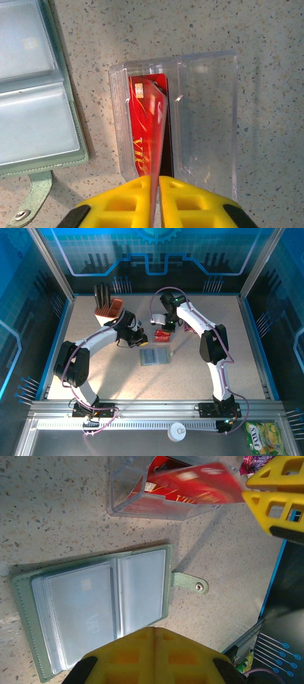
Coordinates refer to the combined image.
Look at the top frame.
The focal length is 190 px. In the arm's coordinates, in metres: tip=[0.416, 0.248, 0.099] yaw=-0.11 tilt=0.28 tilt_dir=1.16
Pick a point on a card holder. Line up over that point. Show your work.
Card holder: pixel (38, 95)
Where the gripper would land: (150, 153)
Gap right in the image ≈ -0.092 m
Gap up in the image ≈ 0.040 m
Image right, in the arm's axes = (cos(yaw), sin(yaw)) = (cos(-0.11), sin(-0.11)) = (0.994, -0.110)
Image up, in the arm's axes = (-sin(yaw), cos(yaw)) = (0.110, 0.994)
Move = gap right × image right + gap up × image up = -0.092 × (0.994, -0.110) + 0.040 × (0.110, 0.994) = (-0.087, 0.050) m
Target = tip + move = (0.416, 0.248) + (-0.087, 0.050) = (0.329, 0.298) m
Length of the move = √((-0.087)² + 0.050²) = 0.100 m
Lined up before moving (within 0.02 m)? 0.100 ≥ 0.02, so no
